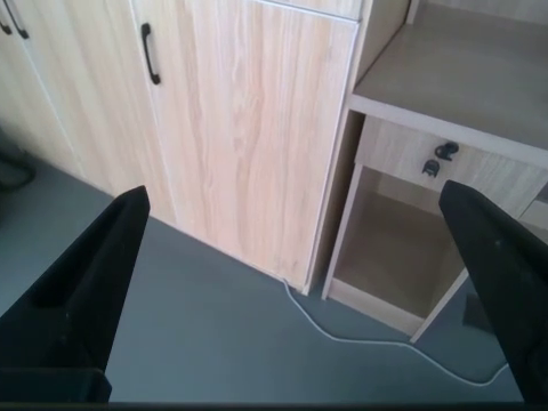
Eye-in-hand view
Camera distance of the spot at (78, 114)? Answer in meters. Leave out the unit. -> 0.988
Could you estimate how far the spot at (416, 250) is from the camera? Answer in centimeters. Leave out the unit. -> 108.1
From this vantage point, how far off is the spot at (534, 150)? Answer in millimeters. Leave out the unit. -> 550
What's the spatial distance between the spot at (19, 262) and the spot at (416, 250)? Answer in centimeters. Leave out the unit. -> 118.9
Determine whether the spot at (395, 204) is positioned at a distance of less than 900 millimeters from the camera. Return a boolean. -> False
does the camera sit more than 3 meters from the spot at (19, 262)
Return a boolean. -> False
